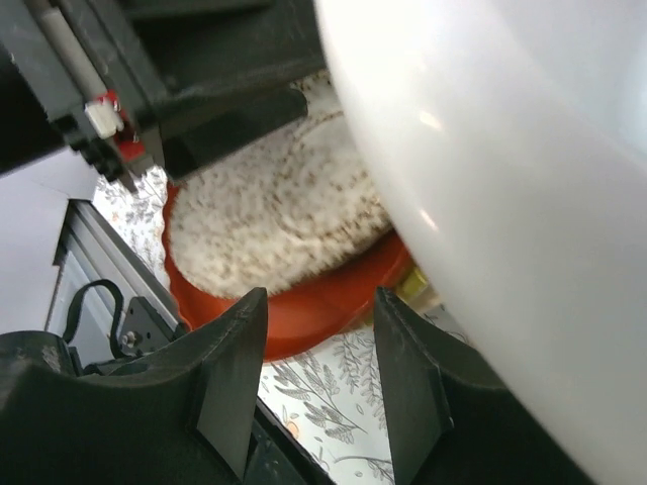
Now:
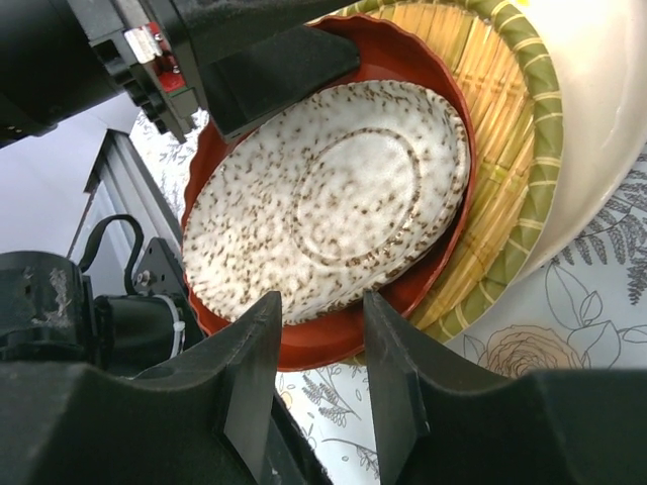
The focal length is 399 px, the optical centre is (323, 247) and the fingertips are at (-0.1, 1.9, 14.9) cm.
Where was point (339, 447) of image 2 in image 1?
[350, 464]
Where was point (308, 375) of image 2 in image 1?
[309, 401]
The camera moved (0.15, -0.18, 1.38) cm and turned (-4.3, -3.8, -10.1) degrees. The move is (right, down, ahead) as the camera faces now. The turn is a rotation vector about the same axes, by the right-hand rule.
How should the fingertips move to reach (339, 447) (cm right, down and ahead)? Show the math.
In image 1: (350, 464)
Lens distortion: small
Corrected for the turn = (350, 464) rotated by (4.3, 3.8, 10.1) degrees = (340, 431)
Parallax in y = 431 − 447 = -16 px
Pixels from centre = 431 − 247 = 184 px
Depth = (focal length × move down − pixels from centre × move ahead) / parallax = (399 × (-0.18) − 184 × 1.38) / (-16) = (-71.82 − 253.92) / (-16) = -325.74 / (-16) = 20.4 cm
Right of the camera = (x − centre x) × depth / focal length = (339 − 323) × 20.4 / 399 = 0.8 cm
Down from the camera = (y − centre y) × depth / focal length = (447 − 247) × 20.4 / 399 = 10.2 cm
Offset = (right, down, depth) − fingertips = (0.8, 10.2, 20.4) − (-0.1, 1.9, 14.9) = (0.9, 8.3, 5.5) cm
Would closing now pinch that exact spot? no
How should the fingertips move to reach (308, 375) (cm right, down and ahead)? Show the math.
In image 1: (309, 401)
Lens distortion: small
Corrected for the turn = (309, 401) rotated by (4.3, 3.8, 10.1) degrees = (312, 365)
Parallax in y = 365 − 375 = -10 px
Pixels from centre = 365 − 247 = 118 px
Depth = (focal length × move down − pixels from centre × move ahead) / parallax = (399 × (-0.18) − 118 × 1.38) / (-10) = (-71.82 − 162.84) / (-10) = -234.66 / (-10) = 23.5 cm
Right of the camera = (x − centre x) × depth / focal length = (308 − 323) × 23.5 / 399 = -0.9 cm
Down from the camera = (y − centre y) × depth / focal length = (375 − 247) × 23.5 / 399 = 7.5 cm
Offset = (right, down, depth) − fingertips = (-0.9, 7.5, 23.5) − (-0.1, 1.9, 14.9) = (-0.8, 5.6, 8.6) cm
Would closing now pinch that exact spot? no
